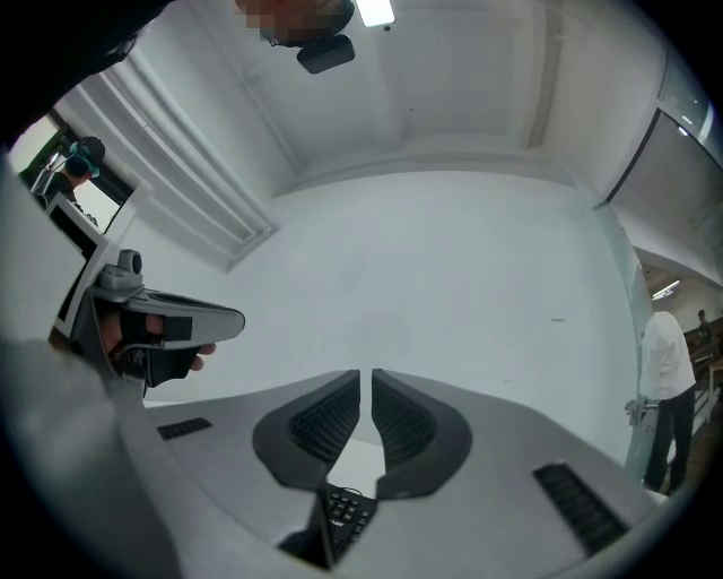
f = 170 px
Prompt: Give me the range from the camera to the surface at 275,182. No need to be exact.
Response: 167 cm

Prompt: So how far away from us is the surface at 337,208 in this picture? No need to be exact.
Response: 121 cm

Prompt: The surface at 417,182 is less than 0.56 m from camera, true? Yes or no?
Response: No

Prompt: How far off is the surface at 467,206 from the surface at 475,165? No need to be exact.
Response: 101 cm

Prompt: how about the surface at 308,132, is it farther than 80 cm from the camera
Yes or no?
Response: Yes

